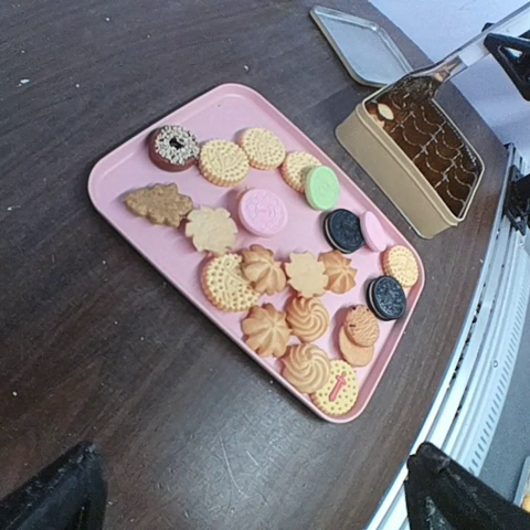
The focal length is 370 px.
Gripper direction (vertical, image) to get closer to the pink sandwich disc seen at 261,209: up.
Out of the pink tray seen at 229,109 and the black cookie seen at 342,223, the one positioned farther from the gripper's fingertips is the pink tray.
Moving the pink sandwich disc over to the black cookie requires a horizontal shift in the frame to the right.
